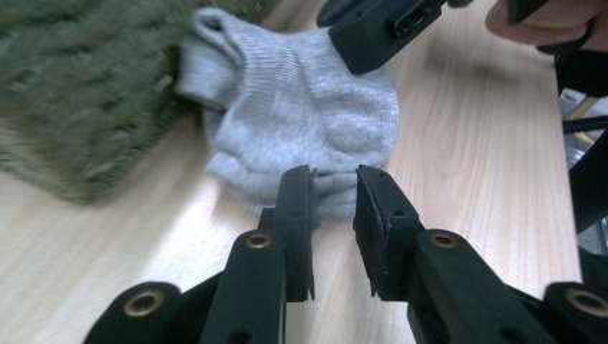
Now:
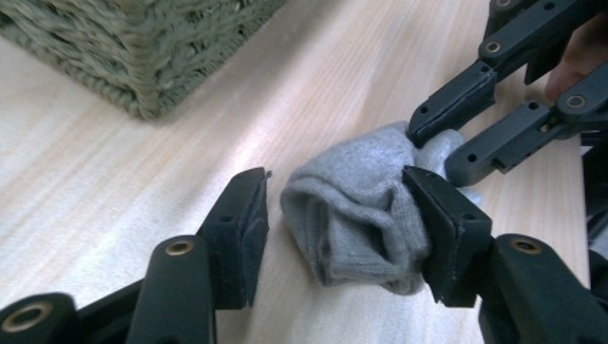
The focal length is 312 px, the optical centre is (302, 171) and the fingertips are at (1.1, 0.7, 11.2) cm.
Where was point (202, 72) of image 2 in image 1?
[139, 148]
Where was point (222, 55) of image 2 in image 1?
[161, 127]
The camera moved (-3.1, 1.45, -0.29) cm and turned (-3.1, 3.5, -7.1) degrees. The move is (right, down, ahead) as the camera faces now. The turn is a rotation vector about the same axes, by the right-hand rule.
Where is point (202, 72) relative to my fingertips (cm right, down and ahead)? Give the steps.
In image 1: (139, 148)
Lens distortion: small
Without the rotation = (139, 148) rotated by (3.1, -3.5, 7.1) degrees = (118, 108)
Shift in x = 118 - 202 = -84 px
Pixels from centre = 118 - 302 = -184 px
Depth = (focal length * move right - pixels from centre * move ahead) / shift = (312 * (-3.1) - (-184) * (-0.29)) / (-84) = (-967.2 - 53.36) / (-84) = -1020.56 / (-84) = 12.1 cm
Right of the camera = (x - centre x) * depth / focal length = (202 - 302) * 12.1 / 312 = -3.9 cm
Down from the camera = (y - centre y) * depth / focal length = (72 - 171) * 12.1 / 312 = -3.8 cm
From the fingertips = (right, down, depth) - fingertips = (-3.9, -3.8, 12.1) - (1.1, 0.7, 11.2) = (-5.0, -4.5, 0.9) cm
Between the fingers? no
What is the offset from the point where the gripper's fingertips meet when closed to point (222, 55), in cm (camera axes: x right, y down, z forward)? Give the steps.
In image 1: (161, 127)
Lens distortion: small
Without the rotation = (161, 127) rotated by (3.1, -3.5, 7.1) degrees = (144, 89)
Shift in x = 144 - 222 = -78 px
Pixels from centre = 144 - 302 = -158 px
Depth = (focal length * move right - pixels from centre * move ahead) / shift = (312 * (-3.1) - (-158) * (-0.29)) / (-78) = (-967.2 - 45.82) / (-78) = -1013.02 / (-78) = 13.0 cm
Right of the camera = (x - centre x) * depth / focal length = (222 - 302) * 13.0 / 312 = -3.3 cm
Down from the camera = (y - centre y) * depth / focal length = (55 - 171) * 13.0 / 312 = -4.8 cm
From the fingertips = (right, down, depth) - fingertips = (-3.3, -4.8, 13.0) - (1.1, 0.7, 11.2) = (-4.4, -5.5, 1.8) cm
Between the fingers? no
